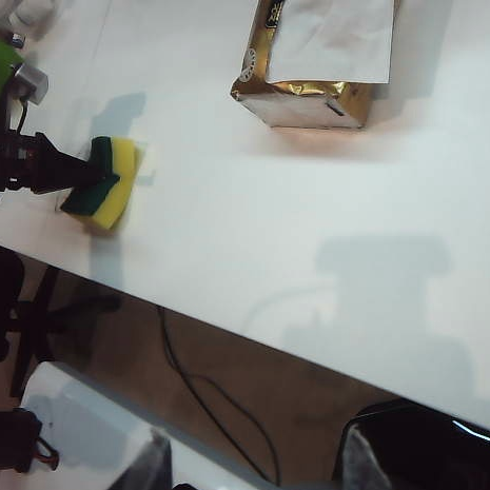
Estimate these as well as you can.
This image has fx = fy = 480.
- what's the forward distance to the tissue pack at (315, 63) from the fingertips along the gripper's pointing direction
Give it in cm. Return JSON.
- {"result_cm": 28.3}
- In tool terms, how much left/right and up/down until the tool tip points at the tissue pack at (315, 63)? Give it in cm. Return JSON. Use signs: + is right and down.
- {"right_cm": 1.0, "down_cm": -2.0}
